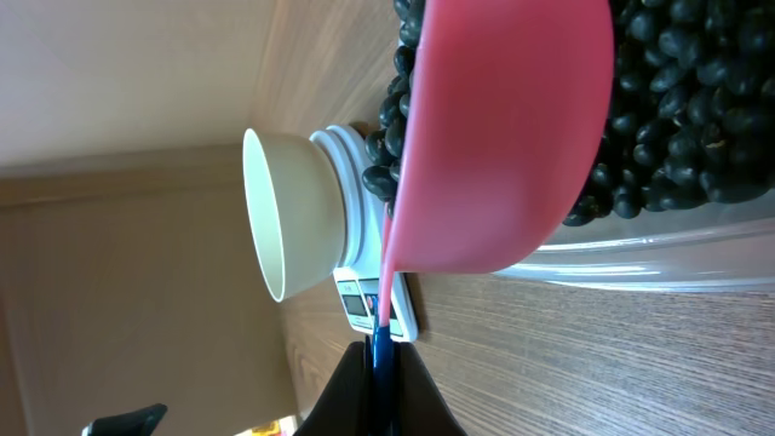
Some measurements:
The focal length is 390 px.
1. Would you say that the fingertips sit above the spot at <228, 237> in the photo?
no
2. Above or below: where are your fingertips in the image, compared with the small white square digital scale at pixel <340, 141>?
below
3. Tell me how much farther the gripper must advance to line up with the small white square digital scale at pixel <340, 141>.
290 millimeters
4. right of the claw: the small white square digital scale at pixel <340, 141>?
no
